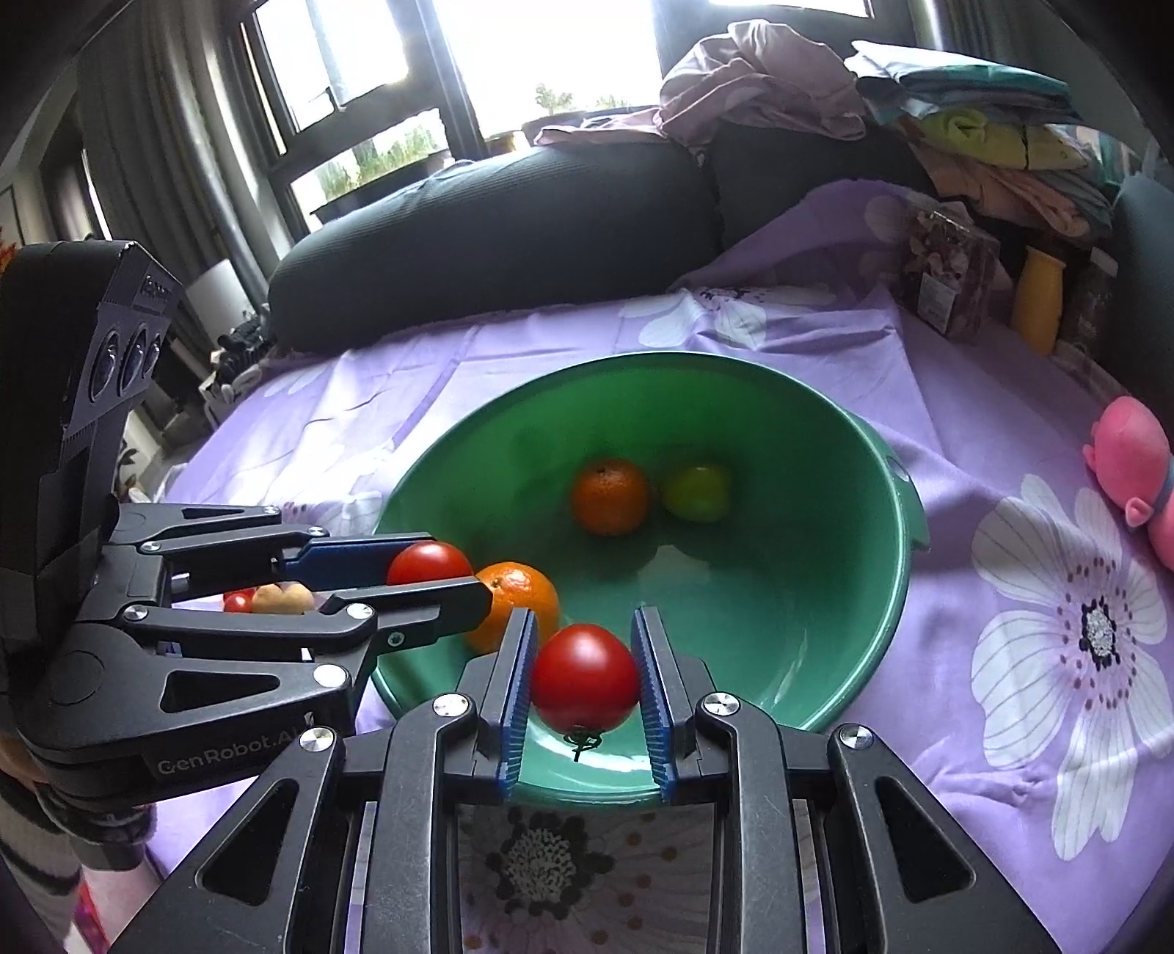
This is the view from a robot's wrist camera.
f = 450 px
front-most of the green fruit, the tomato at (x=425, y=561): The tomato.
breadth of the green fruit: 35 mm.
